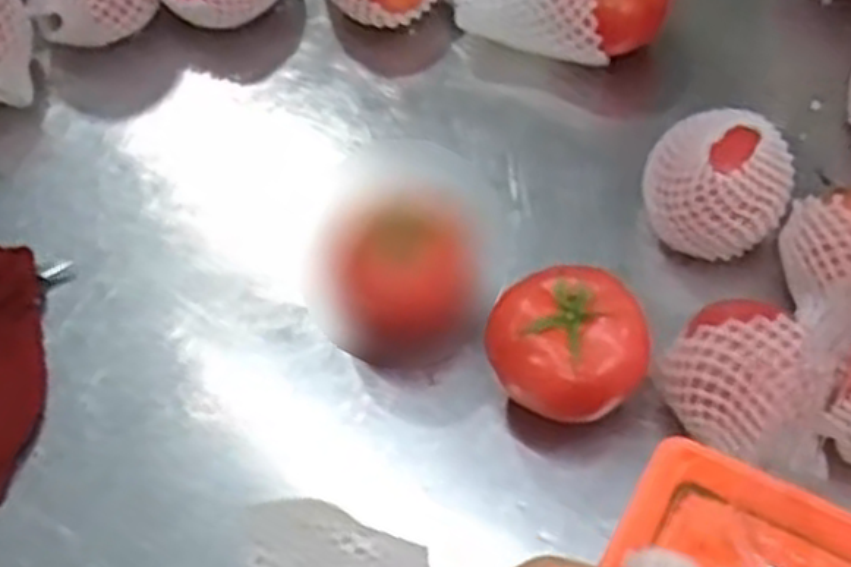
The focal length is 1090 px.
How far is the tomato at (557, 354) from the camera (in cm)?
59.9
